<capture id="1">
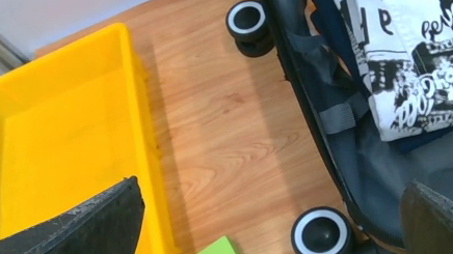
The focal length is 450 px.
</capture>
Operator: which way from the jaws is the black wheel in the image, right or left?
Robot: right
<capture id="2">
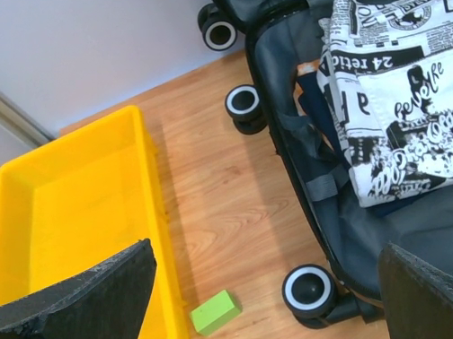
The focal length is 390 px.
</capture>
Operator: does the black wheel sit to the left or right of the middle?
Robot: right
